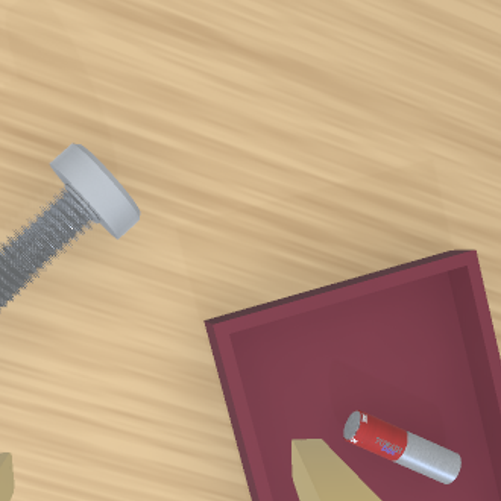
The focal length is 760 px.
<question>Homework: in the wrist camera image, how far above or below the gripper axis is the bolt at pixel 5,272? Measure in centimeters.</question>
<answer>up: 2.3</answer>
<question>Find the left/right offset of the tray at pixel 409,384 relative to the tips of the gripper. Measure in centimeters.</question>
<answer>right: 10.7</answer>
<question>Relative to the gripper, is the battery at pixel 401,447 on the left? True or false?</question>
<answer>false</answer>
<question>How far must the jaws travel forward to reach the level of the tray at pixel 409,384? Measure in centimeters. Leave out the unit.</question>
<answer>15.8</answer>
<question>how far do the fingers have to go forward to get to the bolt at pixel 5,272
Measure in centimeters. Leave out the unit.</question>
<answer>12.0</answer>
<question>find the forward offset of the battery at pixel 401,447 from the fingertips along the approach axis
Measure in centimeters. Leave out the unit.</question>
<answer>13.9</answer>
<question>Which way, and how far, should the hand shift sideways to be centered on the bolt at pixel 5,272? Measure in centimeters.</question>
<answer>left: 5.7</answer>
